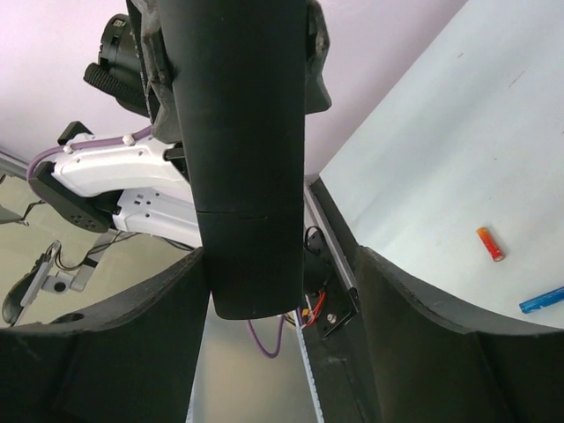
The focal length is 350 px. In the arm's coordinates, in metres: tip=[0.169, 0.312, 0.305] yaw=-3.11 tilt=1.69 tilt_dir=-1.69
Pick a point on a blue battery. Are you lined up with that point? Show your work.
Blue battery: pixel (549, 299)
Spot straight below the gripper: (563, 415)
Offset right in the picture ~ 0.042 m (as if seen from straight overhead; perspective puts the point's pixel left of the landing spot)
Offset up in the picture ~ 0.080 m
Picture right, in the arm's axes = (cos(yaw), sin(yaw)) = (cos(-3.11), sin(-3.11)) = (-1.000, -0.032)
Picture up, in the arm's axes = (-sin(yaw), cos(yaw)) = (0.032, -1.000)
Move = offset right * picture right + offset up * picture up = 0.042 * (-1.000, -0.032) + 0.080 * (0.032, -1.000) = (-0.039, -0.081) m
Target = tip + move = (0.169, 0.312) + (-0.039, -0.081) = (0.130, 0.231) m
Length of the move = sqrt((-0.039)**2 + (-0.081)**2) = 0.090 m
Lined up (within 0.02 m)? 0.090 >= 0.02, so no
